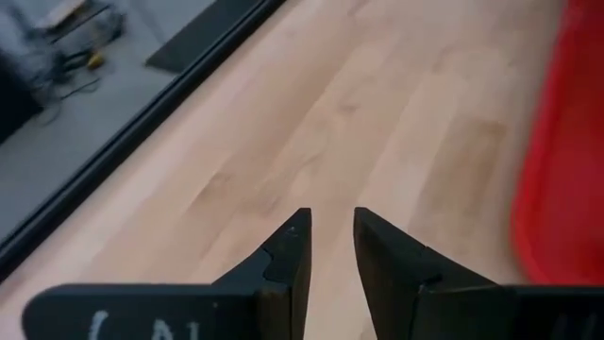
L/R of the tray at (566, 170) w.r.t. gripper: right
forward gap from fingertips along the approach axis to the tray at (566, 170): 6 inches
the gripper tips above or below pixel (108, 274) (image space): above
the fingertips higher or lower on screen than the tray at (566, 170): lower
